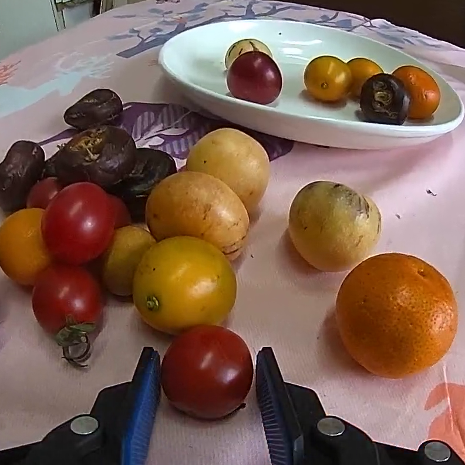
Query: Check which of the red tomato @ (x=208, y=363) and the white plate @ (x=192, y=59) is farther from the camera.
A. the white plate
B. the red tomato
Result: A
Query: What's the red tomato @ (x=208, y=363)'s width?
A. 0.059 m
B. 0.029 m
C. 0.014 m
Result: B
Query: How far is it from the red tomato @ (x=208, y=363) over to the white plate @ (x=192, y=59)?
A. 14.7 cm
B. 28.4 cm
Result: B
